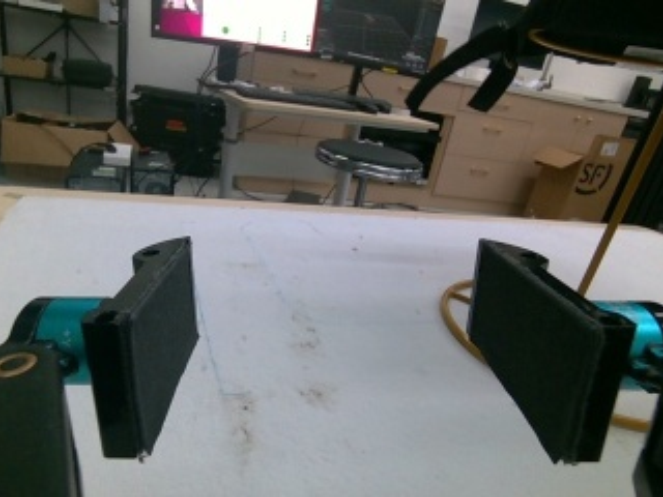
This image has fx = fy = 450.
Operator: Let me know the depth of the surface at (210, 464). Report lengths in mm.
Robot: about 174 millimeters
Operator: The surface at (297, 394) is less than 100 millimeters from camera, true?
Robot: no
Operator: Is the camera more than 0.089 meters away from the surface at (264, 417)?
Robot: yes
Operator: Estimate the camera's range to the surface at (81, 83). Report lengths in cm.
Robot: about 260 centimeters
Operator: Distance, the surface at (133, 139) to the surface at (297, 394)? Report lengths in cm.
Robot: about 270 centimeters
